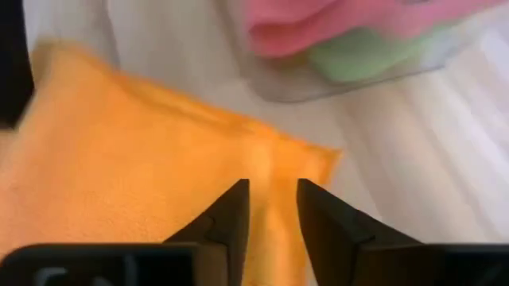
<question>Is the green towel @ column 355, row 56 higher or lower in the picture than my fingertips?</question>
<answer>Higher.</answer>
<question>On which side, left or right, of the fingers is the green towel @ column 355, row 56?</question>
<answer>Right.</answer>
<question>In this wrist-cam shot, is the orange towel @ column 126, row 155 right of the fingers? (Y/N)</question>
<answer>N.</answer>
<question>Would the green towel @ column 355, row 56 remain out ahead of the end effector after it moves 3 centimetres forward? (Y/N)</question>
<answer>Y.</answer>
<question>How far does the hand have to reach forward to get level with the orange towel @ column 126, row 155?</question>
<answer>About 30 millimetres.</answer>
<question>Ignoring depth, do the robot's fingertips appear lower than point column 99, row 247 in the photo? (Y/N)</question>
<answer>N.</answer>
